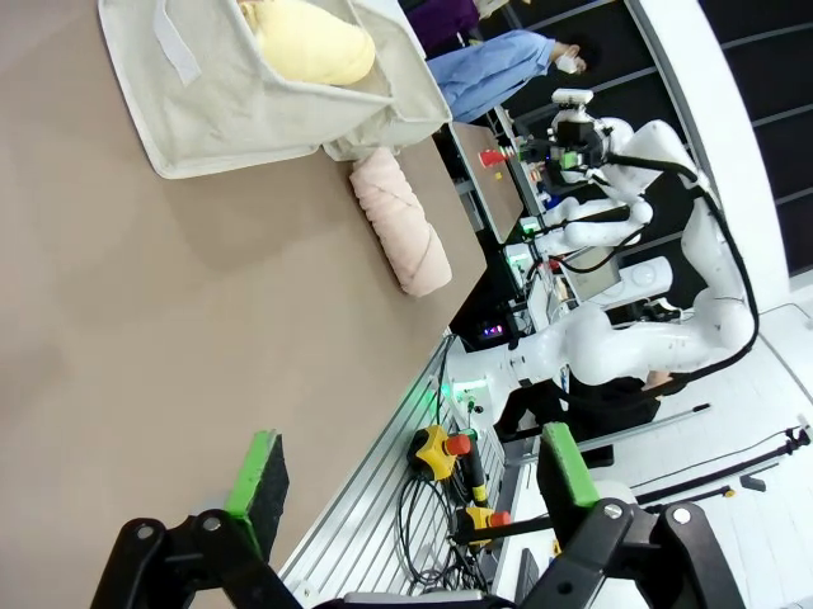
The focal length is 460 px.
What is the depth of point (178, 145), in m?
0.324
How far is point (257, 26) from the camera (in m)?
0.346
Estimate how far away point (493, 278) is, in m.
2.030
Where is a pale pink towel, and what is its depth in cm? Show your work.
Position in the image: (413, 248)
Edge pixels: (368, 157), (433, 289)
Apparent size = √((433 - 368)² + (289 - 157)²) = 147 px
Actual size ≈ 20.7 cm
Depth = focal length · actual size / apparent size = 460 · 20.7 / 147 = 64.8 cm
